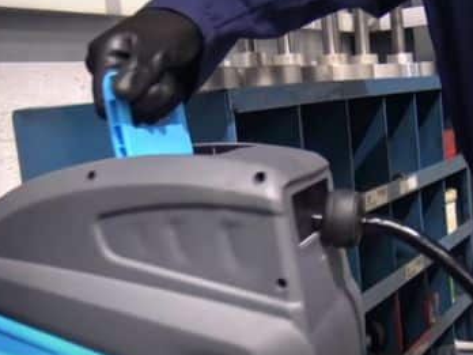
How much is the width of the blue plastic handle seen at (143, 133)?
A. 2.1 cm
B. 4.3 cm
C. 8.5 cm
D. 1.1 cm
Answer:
C.
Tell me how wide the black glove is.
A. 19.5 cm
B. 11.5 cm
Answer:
B.
